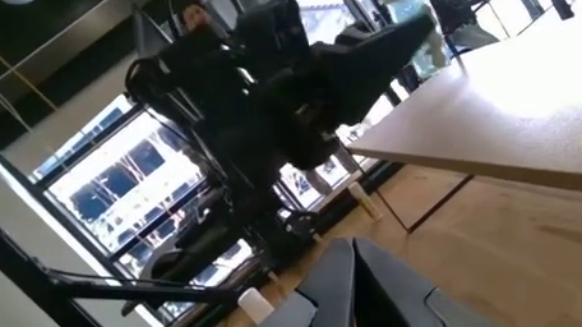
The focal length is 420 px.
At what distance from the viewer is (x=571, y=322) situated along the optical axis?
28.2cm

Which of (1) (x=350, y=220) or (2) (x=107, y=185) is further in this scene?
(2) (x=107, y=185)

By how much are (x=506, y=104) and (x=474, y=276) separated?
0.18 m

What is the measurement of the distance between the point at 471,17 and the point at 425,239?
236.0 cm

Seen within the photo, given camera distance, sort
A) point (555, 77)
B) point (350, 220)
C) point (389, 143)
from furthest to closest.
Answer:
point (350, 220)
point (389, 143)
point (555, 77)

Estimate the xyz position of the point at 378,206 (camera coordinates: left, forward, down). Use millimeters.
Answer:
(-150, 695, 73)

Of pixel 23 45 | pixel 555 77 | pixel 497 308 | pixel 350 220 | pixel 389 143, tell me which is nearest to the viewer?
pixel 555 77

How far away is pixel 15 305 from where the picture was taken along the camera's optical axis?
105.23 inches

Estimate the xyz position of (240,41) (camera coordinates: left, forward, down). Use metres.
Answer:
(0.045, 0.381, -0.109)

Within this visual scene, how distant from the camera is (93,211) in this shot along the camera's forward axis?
320.7 centimetres

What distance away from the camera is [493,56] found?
42.2 cm

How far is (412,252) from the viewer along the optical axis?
0.51m

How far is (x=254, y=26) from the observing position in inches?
14.60

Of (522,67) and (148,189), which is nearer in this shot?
(522,67)

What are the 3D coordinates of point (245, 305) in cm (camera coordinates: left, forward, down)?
(6.4, 58.4, 20.3)

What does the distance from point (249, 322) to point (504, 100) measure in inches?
20.42

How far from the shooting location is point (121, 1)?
2.95 meters

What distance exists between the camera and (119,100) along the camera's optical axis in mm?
3108

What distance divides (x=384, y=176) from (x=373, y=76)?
19.74 inches

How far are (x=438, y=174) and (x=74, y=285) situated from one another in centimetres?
62.6

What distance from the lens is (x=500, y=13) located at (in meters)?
2.84

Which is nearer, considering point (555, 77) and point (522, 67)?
point (555, 77)

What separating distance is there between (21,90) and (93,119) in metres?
0.47
